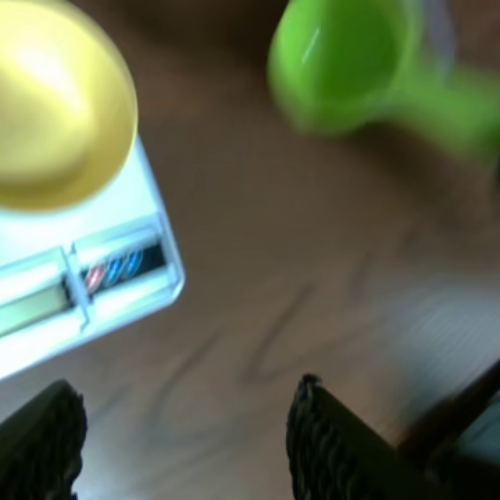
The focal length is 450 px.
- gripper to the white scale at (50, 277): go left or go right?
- Left, no doubt.
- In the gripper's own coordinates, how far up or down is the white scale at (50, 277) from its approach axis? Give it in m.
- It's 0.071 m down in the gripper's frame.
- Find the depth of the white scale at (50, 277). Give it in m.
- Depth: 0.291 m.
